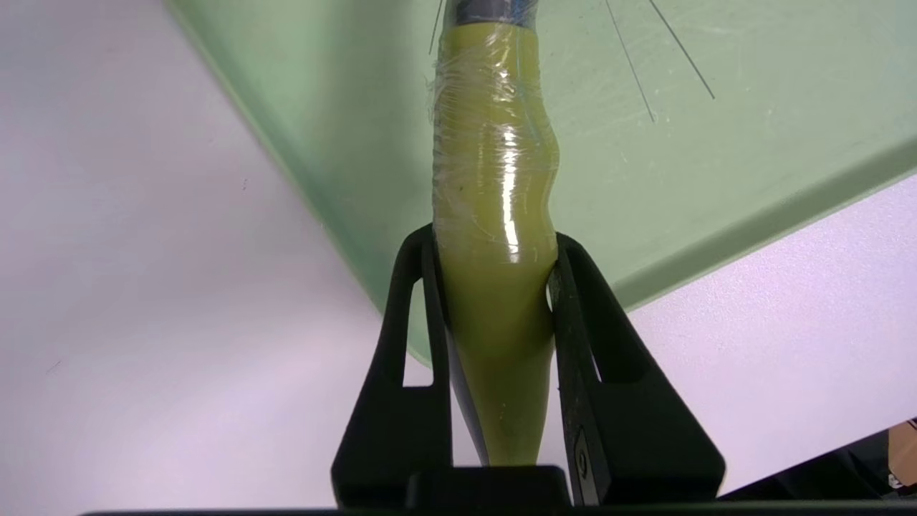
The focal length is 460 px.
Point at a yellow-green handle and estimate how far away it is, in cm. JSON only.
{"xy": [495, 145], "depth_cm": 10.9}
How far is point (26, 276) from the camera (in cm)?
19.0
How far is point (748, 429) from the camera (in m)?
0.229
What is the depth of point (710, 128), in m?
0.176
